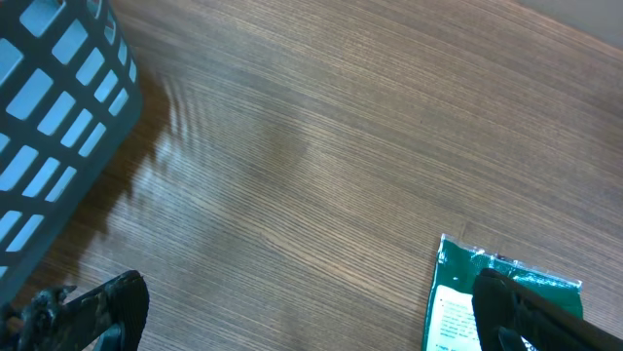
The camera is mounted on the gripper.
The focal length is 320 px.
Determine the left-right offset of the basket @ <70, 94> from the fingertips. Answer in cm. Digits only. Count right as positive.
-14.3
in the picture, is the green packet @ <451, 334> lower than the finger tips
yes
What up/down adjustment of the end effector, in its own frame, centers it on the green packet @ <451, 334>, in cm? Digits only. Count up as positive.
-15.7
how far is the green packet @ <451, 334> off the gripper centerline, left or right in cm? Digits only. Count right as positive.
11.4
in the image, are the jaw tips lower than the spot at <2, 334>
no
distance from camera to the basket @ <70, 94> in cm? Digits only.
18.6
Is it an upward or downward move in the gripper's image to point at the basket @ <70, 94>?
up
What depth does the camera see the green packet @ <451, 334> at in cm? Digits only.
25.6
